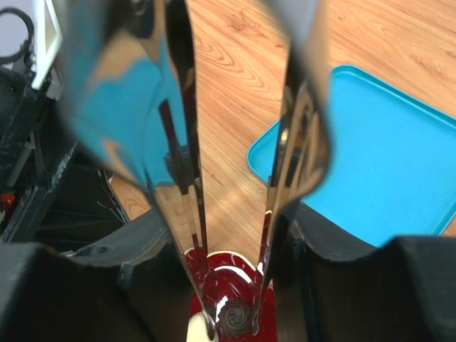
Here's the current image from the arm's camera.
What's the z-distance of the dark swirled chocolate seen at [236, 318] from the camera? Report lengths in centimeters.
From the lens, the dark swirled chocolate seen at [236, 318] is about 28.6 cm away.
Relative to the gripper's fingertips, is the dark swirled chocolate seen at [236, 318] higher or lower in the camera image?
The dark swirled chocolate seen at [236, 318] is lower in the camera image.
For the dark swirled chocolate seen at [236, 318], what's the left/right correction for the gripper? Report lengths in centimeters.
The side-to-side move that centers the gripper on the dark swirled chocolate seen at [236, 318] is 0.4 cm right.
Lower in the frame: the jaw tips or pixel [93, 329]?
In the frame, pixel [93, 329] appears lower than the jaw tips.
